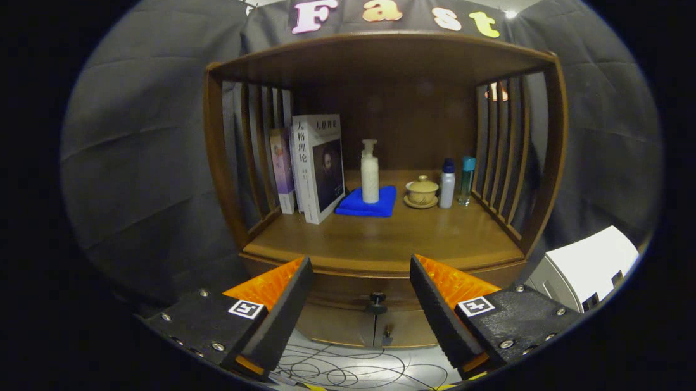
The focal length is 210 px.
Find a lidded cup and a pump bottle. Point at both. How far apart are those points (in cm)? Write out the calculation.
Lidded cup: pixel (422, 192), depth: about 46.7 cm
Pump bottle: pixel (370, 171), depth: about 50.3 cm
Difference in the image plane: about 13.3 cm
Depth difference = 50.3 - 46.7 = 3.6 cm
Total distance = sqrt(difference in the image plane^2 + depth difference^2) = sqrt(13.3^2 + 3.6^2) = 13.8 cm
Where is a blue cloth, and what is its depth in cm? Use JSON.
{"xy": [380, 209], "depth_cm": 46.6}
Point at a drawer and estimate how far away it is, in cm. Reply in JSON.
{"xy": [353, 293], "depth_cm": 29.5}
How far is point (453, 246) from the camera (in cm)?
32.6
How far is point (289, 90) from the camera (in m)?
0.53
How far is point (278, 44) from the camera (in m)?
1.01
